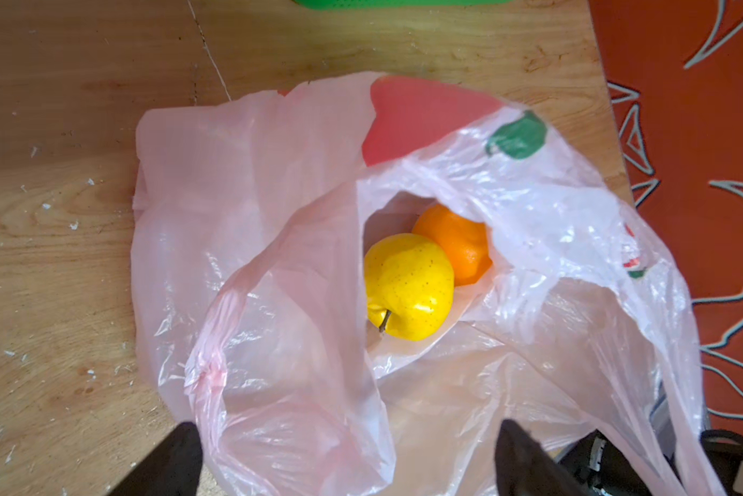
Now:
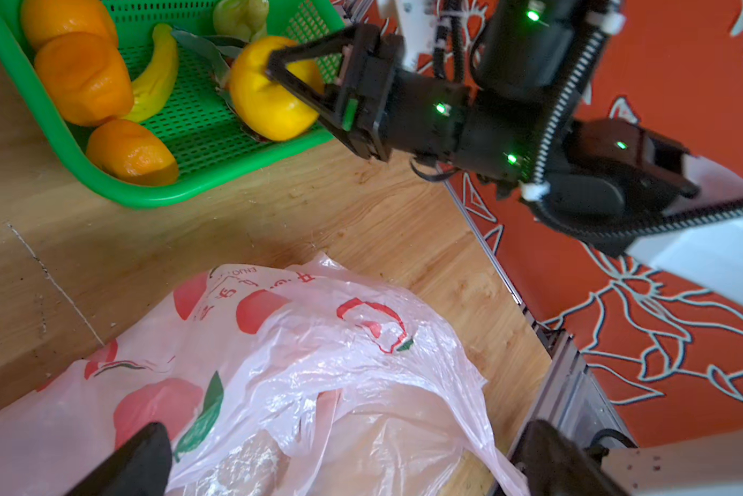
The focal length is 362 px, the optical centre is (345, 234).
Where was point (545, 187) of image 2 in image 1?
out of view
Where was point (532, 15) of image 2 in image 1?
moved
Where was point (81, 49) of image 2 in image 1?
out of view
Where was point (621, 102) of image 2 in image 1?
out of view
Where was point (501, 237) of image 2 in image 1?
[650, 193]
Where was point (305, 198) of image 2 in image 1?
[468, 64]
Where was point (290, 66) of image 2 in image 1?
out of view
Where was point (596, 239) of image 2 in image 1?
moved
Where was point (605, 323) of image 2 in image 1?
out of view
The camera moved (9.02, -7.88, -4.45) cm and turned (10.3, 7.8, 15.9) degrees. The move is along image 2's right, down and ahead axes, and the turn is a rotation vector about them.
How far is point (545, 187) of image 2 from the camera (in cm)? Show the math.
Same point in image 1: out of view, so can't triangulate
Estimated depth ~ 23.2 cm
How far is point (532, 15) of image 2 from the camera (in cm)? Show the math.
Same point in image 1: it moved, so can't triangulate
Estimated depth ~ 20.3 cm
